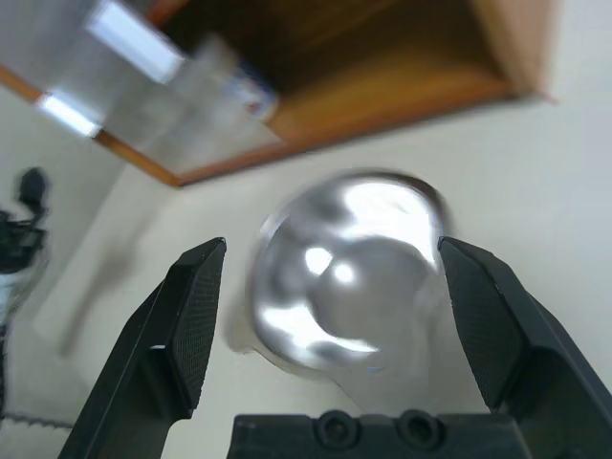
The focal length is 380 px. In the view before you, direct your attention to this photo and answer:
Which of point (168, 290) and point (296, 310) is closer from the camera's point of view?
point (168, 290)

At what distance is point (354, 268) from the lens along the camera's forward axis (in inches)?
9.85

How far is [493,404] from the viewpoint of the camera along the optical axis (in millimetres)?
77

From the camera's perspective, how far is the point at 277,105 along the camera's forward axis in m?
0.401

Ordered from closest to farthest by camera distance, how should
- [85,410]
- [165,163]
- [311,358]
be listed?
[85,410]
[311,358]
[165,163]

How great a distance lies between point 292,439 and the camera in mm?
61

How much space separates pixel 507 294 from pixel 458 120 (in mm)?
199

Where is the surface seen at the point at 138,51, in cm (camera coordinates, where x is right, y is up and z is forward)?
(-12.0, 13.0, 27.5)

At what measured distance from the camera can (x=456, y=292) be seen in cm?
10.1

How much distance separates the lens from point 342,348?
22.7 centimetres

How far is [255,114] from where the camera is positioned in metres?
0.372

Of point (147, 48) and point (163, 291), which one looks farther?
point (147, 48)

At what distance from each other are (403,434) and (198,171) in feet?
1.468

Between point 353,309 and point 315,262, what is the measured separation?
0.140 feet

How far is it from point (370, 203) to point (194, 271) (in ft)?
0.562

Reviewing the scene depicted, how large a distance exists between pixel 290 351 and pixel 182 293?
0.150m

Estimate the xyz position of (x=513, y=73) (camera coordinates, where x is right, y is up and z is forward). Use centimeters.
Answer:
(12.6, 9.2, 22.0)

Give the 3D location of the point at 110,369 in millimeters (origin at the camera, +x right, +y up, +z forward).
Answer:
(-34, -25, 66)

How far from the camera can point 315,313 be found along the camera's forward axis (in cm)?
24.9

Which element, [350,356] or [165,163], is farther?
[165,163]

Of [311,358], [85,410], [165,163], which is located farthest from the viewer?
[165,163]

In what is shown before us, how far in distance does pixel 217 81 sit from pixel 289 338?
238mm

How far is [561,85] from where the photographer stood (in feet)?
0.681
